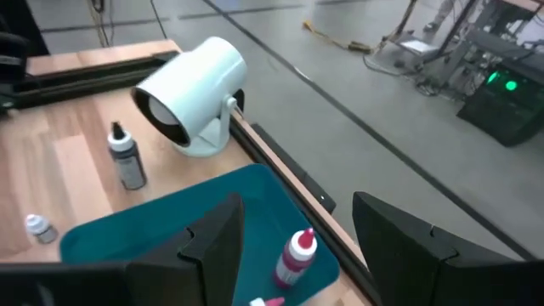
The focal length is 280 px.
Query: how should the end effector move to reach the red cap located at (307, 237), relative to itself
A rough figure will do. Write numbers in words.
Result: two centimetres to the right / twelve centimetres down / fourteen centimetres forward
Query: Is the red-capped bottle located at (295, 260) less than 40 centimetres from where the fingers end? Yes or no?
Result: yes
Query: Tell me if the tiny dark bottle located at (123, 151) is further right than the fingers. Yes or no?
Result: no
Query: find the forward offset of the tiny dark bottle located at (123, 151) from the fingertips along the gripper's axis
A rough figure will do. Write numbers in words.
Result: twenty-four centimetres
